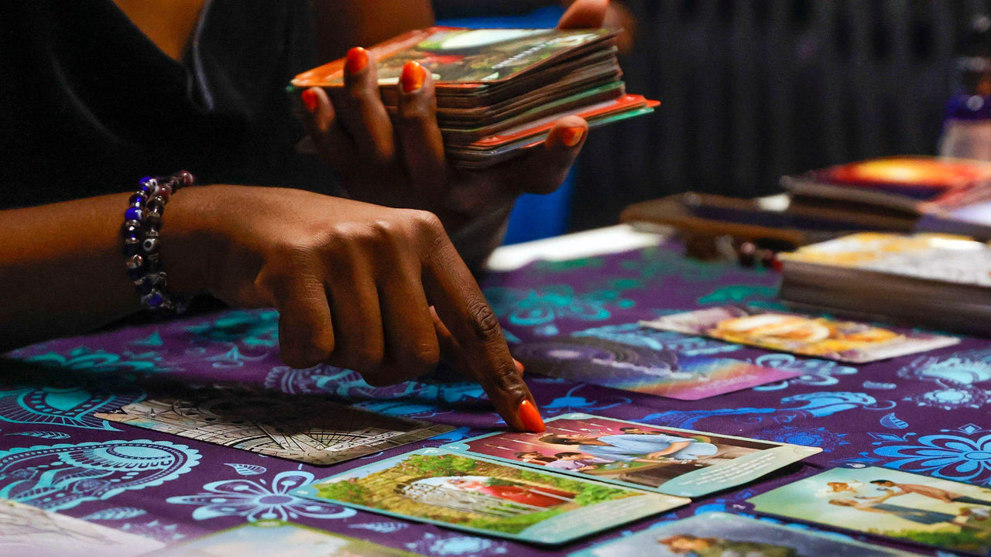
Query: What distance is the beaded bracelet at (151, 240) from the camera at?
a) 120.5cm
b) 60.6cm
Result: b)
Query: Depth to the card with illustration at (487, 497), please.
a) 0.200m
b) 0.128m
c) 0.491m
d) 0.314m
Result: c)
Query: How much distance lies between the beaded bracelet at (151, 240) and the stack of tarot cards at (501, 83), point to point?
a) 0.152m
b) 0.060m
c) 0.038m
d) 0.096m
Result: a)
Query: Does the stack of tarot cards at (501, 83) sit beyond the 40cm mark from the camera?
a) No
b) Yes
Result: b)
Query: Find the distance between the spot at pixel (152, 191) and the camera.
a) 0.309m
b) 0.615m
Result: b)
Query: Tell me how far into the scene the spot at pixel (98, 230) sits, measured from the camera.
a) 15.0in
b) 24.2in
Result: b)
